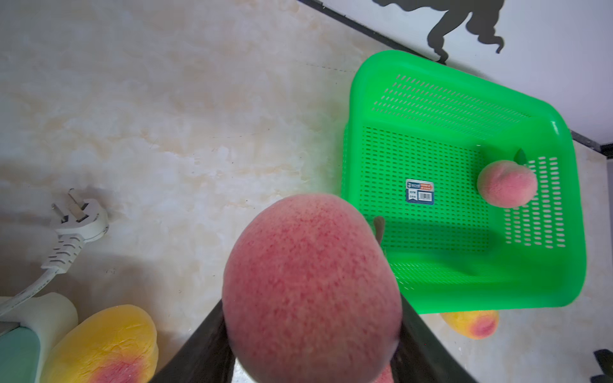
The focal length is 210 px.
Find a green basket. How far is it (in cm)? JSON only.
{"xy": [473, 256], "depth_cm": 35.2}
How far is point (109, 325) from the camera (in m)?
0.178
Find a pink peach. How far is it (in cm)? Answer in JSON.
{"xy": [311, 294], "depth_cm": 6.2}
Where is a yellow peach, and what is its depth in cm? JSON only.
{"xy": [475, 325], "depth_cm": 26.8}
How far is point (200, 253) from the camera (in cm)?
24.7
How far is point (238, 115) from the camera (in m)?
0.279
